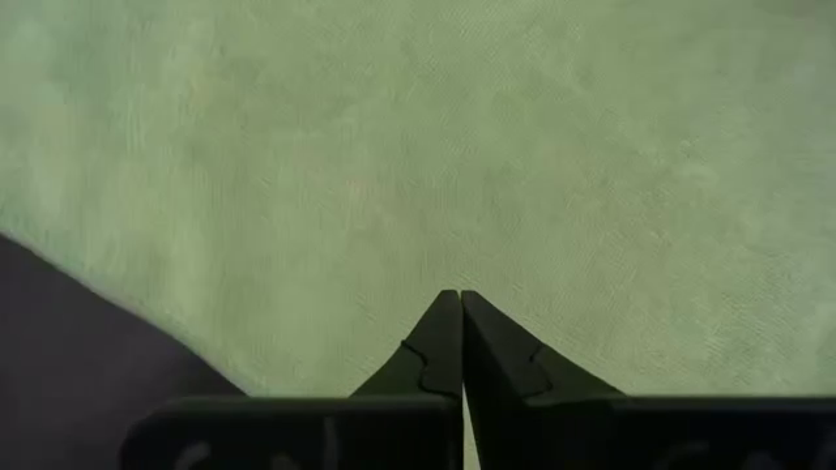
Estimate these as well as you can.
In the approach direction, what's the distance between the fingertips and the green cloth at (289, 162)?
47 millimeters
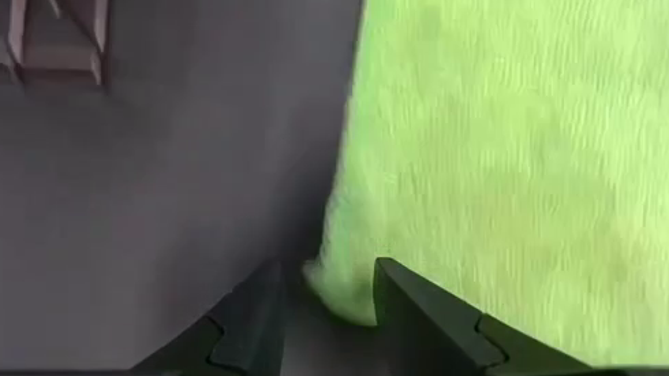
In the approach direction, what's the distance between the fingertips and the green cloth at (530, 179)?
17 millimeters
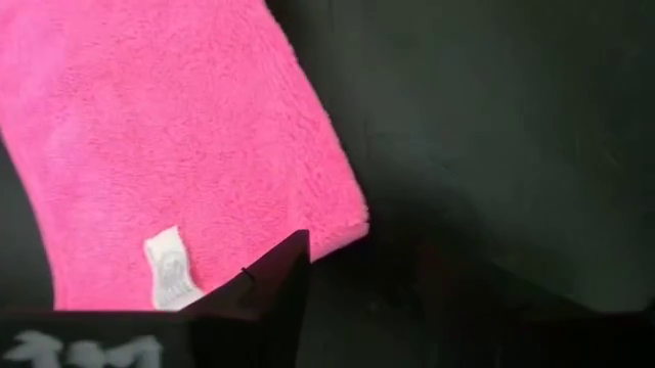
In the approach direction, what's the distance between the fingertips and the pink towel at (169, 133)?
56 millimeters
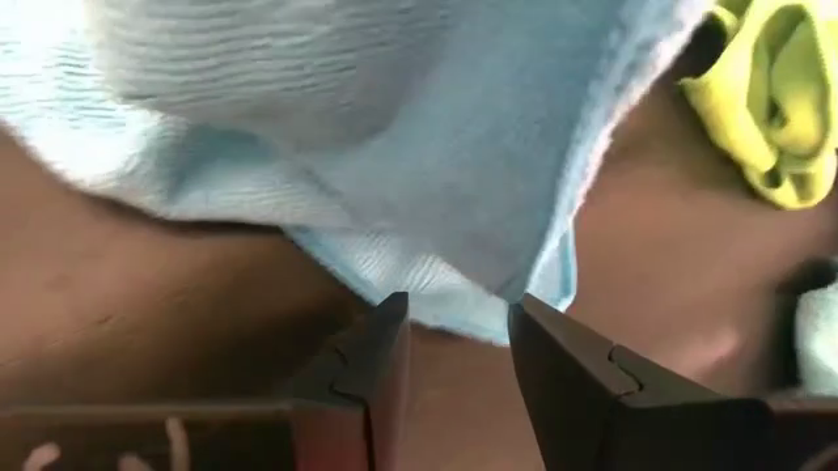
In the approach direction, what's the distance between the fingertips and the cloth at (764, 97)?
155 millimeters
